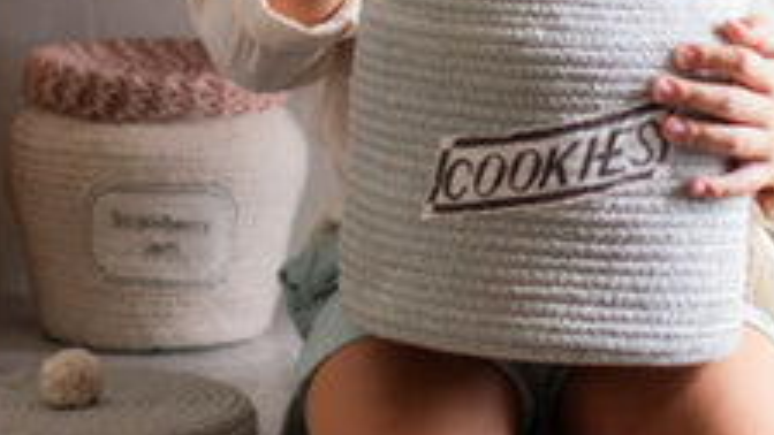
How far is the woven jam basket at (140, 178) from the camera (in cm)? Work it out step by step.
Endpoints: (158, 39), (158, 355)
True span ≈ 23.0 cm
Span in the image = 355 − 39 = 316 px
Focal length ≈ 3280 px
Distance from the camera = focal length × true span / span in the image = 3280 × 23.0 / 316 = 238.7 cm
